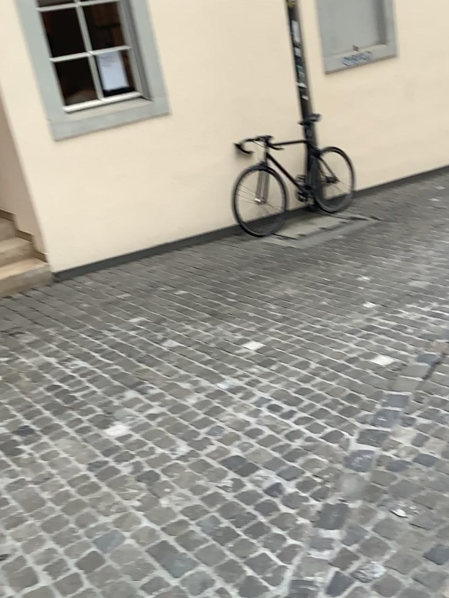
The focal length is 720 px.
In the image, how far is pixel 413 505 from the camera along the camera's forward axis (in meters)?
2.55

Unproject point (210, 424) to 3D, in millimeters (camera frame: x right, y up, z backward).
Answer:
(-63, -582, -3371)

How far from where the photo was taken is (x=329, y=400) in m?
3.43

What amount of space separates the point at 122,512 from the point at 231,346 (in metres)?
1.60

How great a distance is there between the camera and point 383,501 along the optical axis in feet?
8.53

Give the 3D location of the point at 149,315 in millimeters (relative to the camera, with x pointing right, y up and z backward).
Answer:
(-505, -114, -4918)

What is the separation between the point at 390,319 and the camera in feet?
14.1

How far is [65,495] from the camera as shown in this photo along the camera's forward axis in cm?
295

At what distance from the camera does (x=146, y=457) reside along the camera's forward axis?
3152mm

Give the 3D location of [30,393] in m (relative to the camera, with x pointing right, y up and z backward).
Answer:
(-1.05, -0.51, -3.98)

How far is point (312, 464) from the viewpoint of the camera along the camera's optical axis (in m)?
2.92

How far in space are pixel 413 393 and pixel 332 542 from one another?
44.3 inches

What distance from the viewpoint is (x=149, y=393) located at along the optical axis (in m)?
3.77

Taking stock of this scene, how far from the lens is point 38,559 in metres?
2.58
